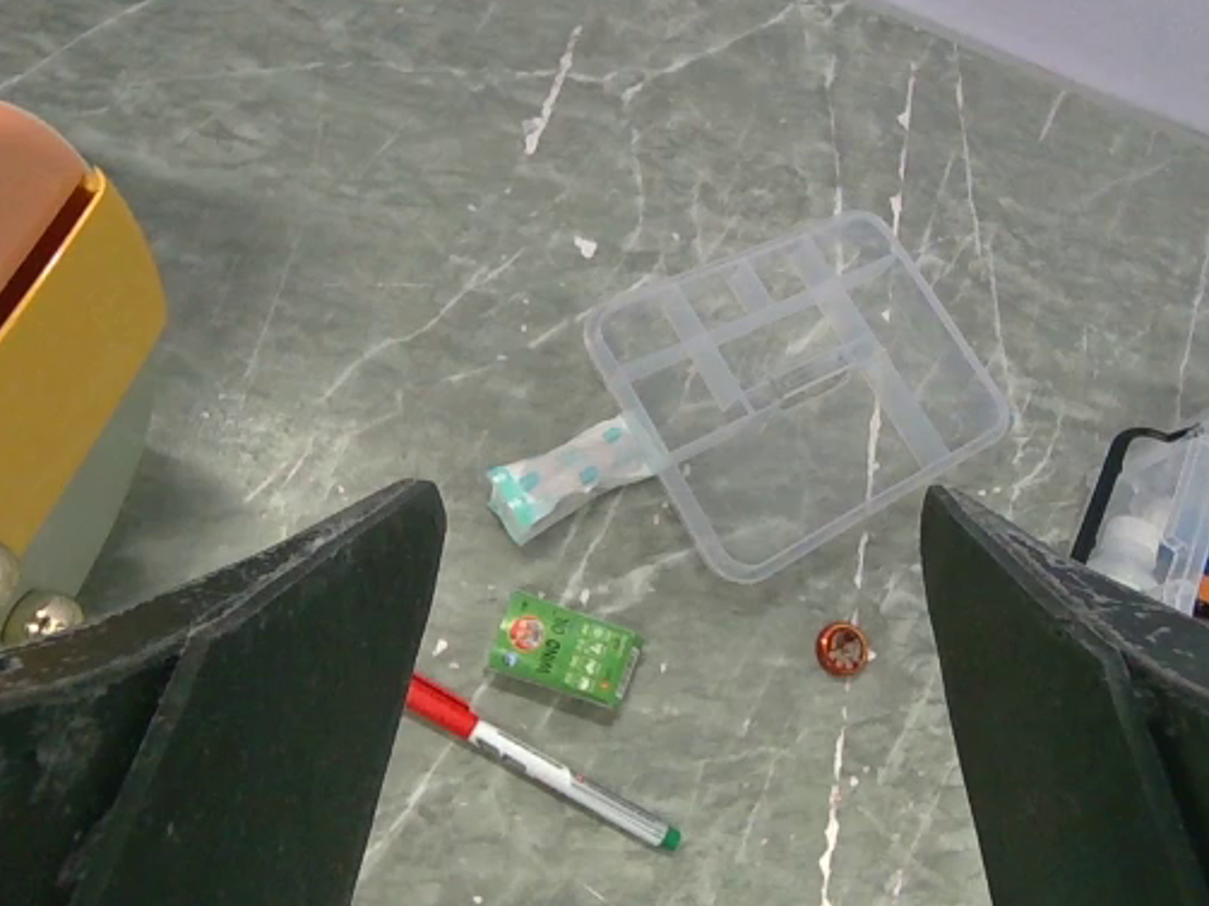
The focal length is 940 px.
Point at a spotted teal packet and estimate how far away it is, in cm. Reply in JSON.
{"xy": [563, 474], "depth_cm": 43.4}
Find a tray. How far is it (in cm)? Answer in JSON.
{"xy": [796, 390], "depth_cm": 51.7}
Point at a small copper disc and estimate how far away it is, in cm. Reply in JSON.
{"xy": [842, 647], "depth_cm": 46.0}
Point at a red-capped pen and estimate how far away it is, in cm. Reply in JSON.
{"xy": [534, 763], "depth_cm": 39.2}
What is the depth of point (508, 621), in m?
0.401
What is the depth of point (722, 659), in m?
0.445
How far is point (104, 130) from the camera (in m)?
0.453
